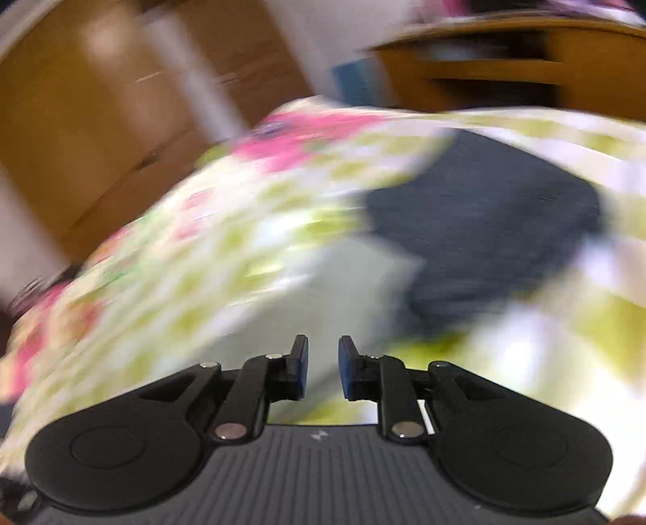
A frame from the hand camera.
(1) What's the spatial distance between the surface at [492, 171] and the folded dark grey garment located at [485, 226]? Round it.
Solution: Roughly 8cm.
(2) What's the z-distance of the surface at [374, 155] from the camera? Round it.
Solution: Roughly 46cm.
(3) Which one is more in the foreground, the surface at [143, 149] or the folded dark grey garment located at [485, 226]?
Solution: The folded dark grey garment located at [485, 226].
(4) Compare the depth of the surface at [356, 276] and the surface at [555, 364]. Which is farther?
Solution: The surface at [356, 276].
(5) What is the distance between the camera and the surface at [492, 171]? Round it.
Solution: Roughly 25cm.
